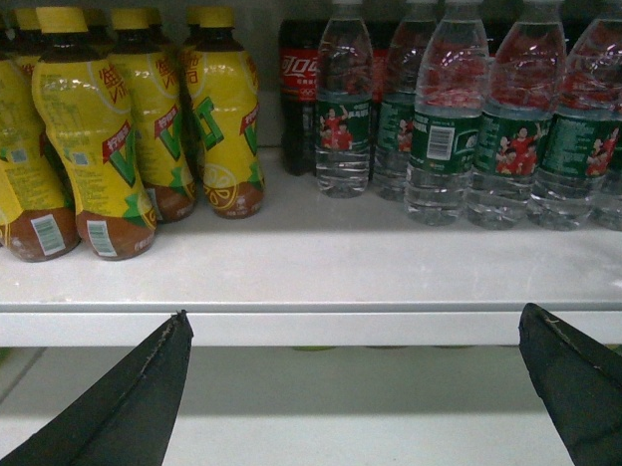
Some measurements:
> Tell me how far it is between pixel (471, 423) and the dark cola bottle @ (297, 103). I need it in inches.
18.0in
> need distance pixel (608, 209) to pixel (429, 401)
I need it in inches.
12.4in
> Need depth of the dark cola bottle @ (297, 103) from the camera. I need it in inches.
19.4in
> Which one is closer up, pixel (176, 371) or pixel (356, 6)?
pixel (176, 371)
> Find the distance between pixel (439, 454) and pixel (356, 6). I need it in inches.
19.9in
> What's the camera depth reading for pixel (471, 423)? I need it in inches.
19.5in
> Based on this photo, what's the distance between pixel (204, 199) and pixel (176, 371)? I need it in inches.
16.5in
